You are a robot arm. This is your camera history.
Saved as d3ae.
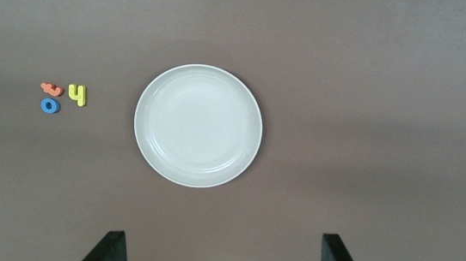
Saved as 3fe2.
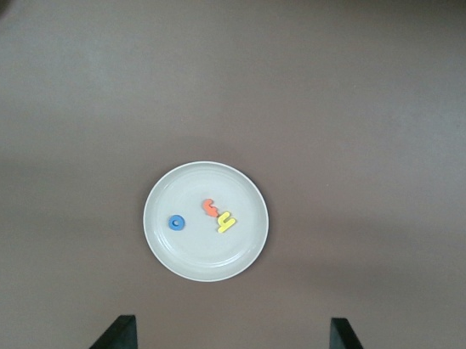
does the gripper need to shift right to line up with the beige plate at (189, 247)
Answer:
nope
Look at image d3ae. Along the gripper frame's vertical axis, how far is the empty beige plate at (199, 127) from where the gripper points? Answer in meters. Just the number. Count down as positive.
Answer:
-0.005
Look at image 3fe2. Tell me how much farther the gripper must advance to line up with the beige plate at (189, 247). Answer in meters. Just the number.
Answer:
0.386
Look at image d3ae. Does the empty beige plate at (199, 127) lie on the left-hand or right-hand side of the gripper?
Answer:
left
